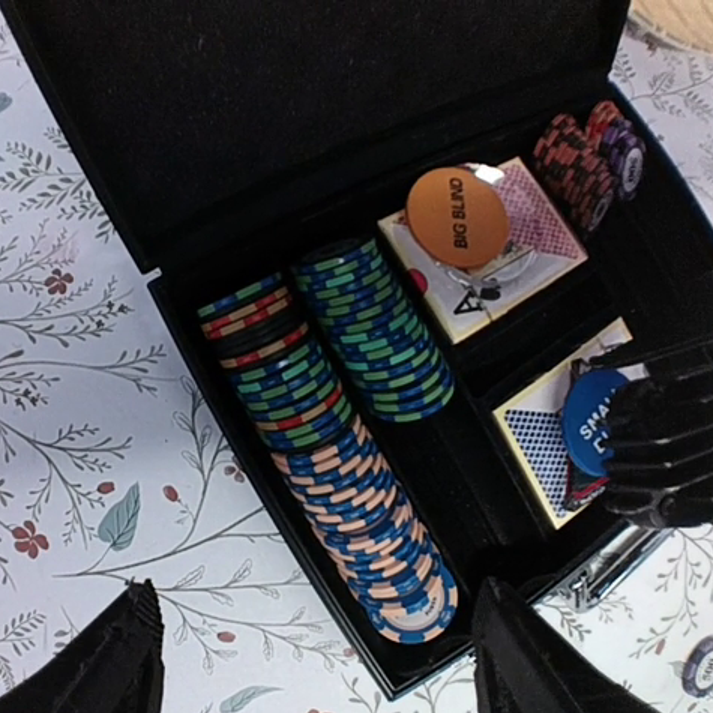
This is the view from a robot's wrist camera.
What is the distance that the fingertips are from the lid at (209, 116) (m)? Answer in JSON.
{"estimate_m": 0.162}
